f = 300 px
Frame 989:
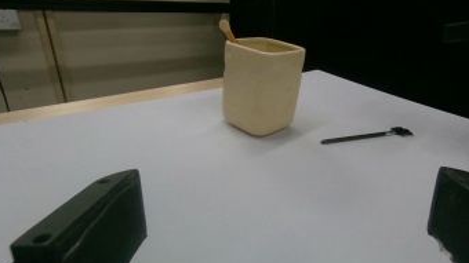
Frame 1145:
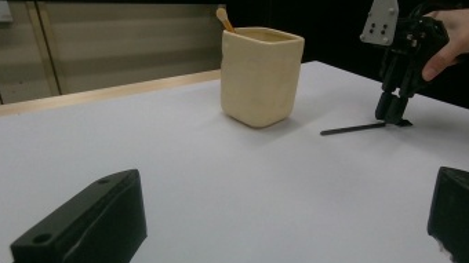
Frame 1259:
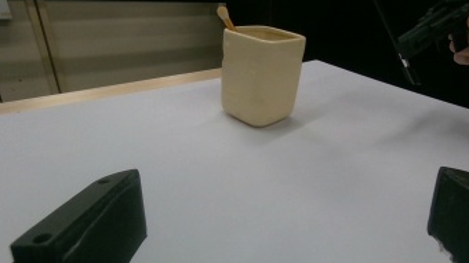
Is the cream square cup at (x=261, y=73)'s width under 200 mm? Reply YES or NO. YES
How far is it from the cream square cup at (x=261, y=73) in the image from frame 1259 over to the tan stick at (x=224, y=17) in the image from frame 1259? ~82 mm
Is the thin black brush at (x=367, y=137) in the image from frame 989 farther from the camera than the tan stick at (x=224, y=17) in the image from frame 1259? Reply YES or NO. YES
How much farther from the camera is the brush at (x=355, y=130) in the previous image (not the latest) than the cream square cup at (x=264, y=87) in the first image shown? 63 mm
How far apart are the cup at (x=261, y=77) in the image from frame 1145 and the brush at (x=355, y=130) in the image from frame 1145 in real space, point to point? ~158 mm
